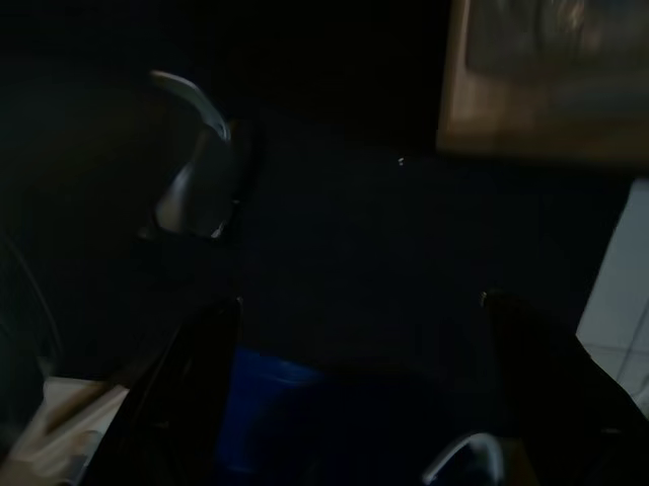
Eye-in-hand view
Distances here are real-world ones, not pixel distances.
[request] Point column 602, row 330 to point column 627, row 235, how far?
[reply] around 16cm
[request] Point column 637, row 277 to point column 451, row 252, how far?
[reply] around 29cm
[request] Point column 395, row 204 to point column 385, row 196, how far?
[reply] around 2cm
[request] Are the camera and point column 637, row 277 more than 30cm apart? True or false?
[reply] true
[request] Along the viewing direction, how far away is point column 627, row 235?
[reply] around 61cm
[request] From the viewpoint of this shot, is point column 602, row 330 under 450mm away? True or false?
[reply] false
